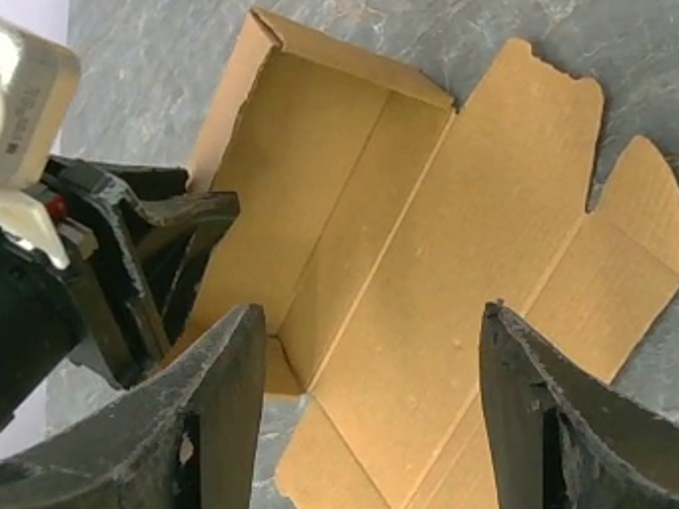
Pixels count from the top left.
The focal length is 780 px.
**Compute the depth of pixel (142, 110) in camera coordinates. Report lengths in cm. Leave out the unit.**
65.5

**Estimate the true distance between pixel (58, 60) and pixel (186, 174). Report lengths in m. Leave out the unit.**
0.154

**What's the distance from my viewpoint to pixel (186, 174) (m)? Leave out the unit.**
0.363

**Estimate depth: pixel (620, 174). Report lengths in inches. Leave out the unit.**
11.4

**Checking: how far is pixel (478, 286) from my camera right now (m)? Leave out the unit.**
0.345

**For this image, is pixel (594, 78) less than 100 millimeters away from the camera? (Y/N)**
N

